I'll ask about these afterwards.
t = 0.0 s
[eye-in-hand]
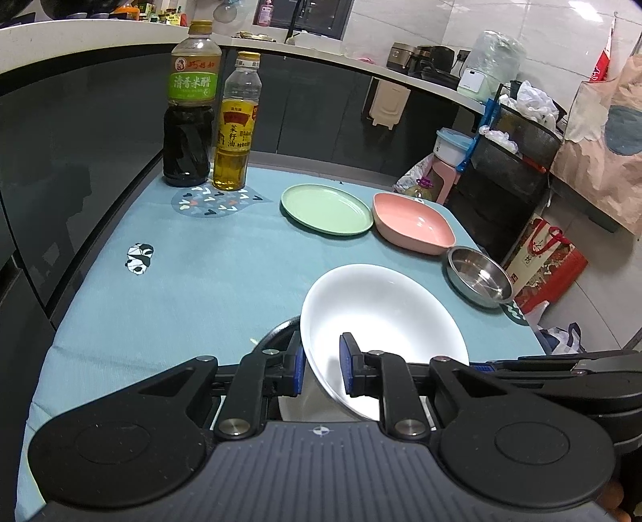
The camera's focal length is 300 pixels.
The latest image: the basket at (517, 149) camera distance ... 84.6 cm
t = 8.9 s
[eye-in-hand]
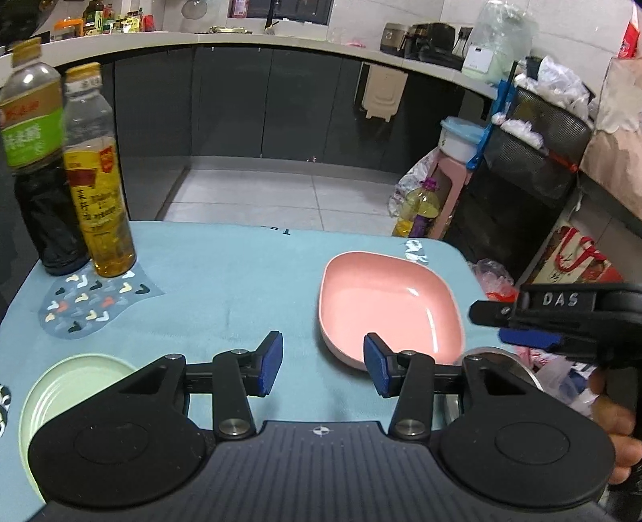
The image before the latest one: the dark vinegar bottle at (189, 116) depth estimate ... 36.1 cm
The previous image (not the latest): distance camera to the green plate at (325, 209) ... 46.0 cm
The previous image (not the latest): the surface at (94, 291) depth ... 24.2 cm
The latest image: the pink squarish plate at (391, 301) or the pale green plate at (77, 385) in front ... the pale green plate
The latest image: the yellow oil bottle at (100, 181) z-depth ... 20.4 cm
